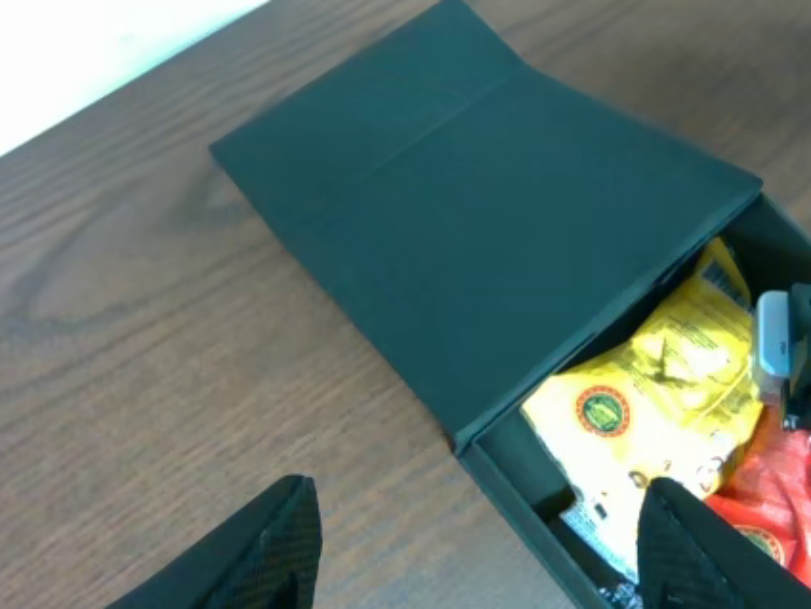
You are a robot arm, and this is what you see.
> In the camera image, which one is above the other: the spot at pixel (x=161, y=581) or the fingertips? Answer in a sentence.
In the camera image, the fingertips are above the spot at pixel (x=161, y=581).
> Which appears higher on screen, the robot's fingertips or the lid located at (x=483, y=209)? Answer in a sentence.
In the image, the lid located at (x=483, y=209) appears higher than the robot's fingertips.
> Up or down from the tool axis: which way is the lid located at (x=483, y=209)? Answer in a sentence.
To aim directly at the lid located at (x=483, y=209), the end effector must shift, in its own frame, down.
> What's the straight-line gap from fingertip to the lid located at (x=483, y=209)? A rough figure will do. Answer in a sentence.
The lid located at (x=483, y=209) is located 26 cm from the end effector's fingertips.
